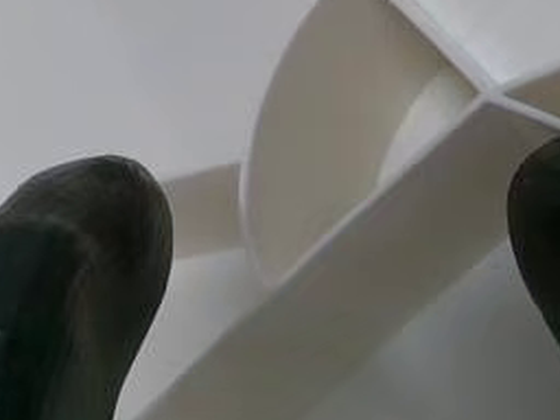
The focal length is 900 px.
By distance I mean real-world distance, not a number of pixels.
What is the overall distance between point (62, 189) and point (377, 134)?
2.33 inches

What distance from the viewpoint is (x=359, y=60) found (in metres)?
0.133

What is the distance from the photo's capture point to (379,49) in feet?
0.441

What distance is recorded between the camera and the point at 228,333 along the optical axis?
0.411ft

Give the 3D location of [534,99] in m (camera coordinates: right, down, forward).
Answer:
(0.032, -0.014, 0.113)

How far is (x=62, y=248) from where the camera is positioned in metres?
0.073

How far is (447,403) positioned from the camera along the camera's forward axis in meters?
0.119

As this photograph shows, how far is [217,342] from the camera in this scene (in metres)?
0.126

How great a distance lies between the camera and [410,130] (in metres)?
0.131

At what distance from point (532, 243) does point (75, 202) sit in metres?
0.046

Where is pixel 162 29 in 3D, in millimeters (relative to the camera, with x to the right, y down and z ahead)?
(-22, -34, 164)

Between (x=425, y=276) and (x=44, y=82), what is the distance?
0.098 metres

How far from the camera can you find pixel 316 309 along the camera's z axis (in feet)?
0.401

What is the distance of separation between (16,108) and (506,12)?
0.344 ft

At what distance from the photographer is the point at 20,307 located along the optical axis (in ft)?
0.219

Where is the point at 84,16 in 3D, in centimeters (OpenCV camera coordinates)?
(-4.0, -4.0, 18.0)
